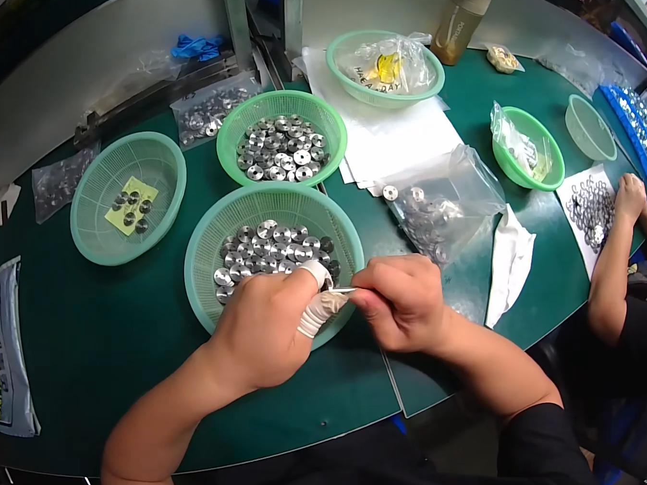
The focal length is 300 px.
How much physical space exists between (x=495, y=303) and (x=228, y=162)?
411 mm

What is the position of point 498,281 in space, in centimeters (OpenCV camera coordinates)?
(25.5, 5.4, 37.2)

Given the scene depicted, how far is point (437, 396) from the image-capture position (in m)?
0.327

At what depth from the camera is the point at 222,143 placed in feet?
1.152

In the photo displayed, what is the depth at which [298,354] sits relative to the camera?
207 millimetres

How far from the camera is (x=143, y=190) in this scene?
0.374 meters

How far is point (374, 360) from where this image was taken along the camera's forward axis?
33.3 centimetres

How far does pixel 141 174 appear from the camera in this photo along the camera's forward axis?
1.258ft

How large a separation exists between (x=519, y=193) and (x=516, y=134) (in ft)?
0.356

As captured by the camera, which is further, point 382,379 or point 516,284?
point 516,284

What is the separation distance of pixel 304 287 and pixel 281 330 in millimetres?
36

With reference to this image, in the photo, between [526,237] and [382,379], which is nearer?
[382,379]

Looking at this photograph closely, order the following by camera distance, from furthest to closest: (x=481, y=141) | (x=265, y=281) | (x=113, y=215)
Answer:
(x=481, y=141)
(x=113, y=215)
(x=265, y=281)

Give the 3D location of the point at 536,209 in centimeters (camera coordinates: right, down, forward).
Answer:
(37.7, -6.4, 41.9)

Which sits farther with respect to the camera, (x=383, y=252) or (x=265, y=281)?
(x=383, y=252)

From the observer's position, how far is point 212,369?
8.08 inches

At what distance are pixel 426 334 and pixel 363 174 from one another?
0.245m

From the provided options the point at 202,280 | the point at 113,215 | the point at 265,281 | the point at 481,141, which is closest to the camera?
the point at 265,281

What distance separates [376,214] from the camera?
39.3cm

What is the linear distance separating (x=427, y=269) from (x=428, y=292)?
0.075 feet

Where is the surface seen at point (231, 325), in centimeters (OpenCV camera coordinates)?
(-6.9, 6.3, 20.9)

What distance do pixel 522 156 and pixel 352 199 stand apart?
0.321 meters

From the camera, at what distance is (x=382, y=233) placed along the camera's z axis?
0.386m
